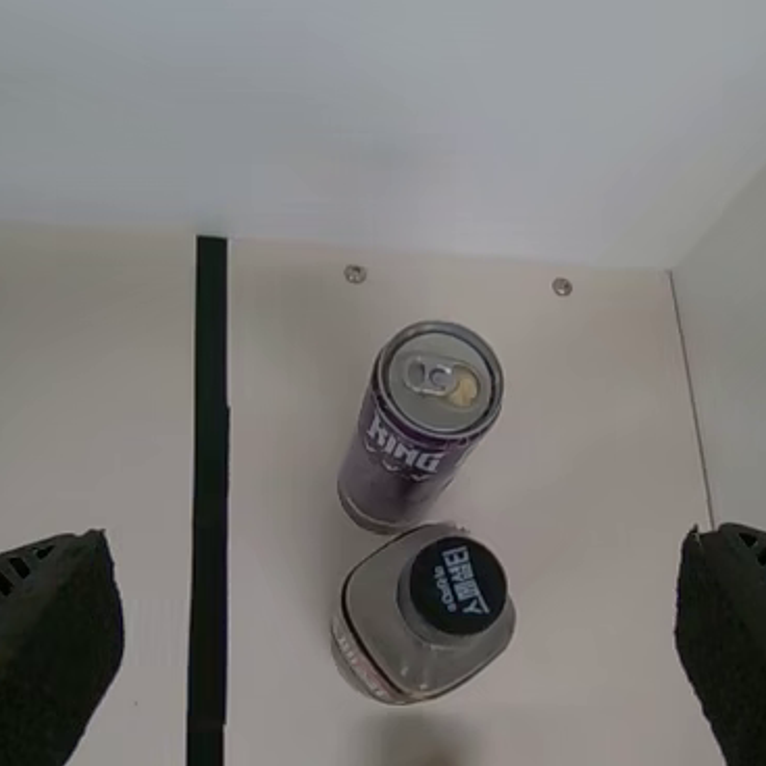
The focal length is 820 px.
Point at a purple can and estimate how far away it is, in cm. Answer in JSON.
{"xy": [436, 386], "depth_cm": 34.5}
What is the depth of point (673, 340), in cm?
56.8
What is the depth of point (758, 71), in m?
0.412
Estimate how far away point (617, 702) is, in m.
0.480
